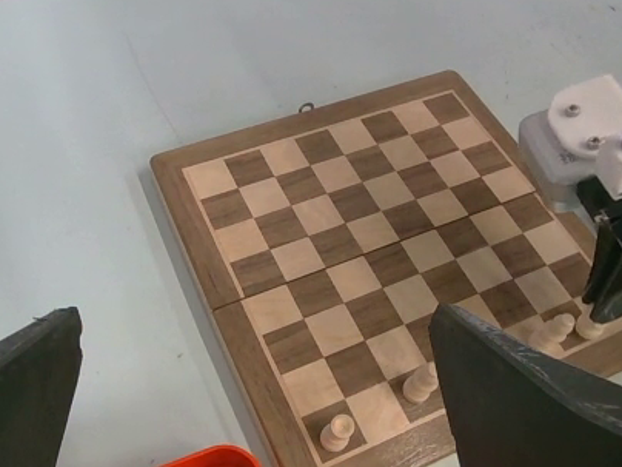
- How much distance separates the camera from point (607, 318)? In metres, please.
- Estimated at 0.373 m.
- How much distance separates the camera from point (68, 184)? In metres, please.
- Estimated at 0.465 m.
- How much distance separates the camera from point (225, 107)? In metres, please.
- Estimated at 0.530 m.
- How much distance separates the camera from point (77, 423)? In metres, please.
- Estimated at 0.368 m.
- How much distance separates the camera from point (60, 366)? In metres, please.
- Estimated at 0.129 m.
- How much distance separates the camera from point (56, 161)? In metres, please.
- Estimated at 0.476 m.
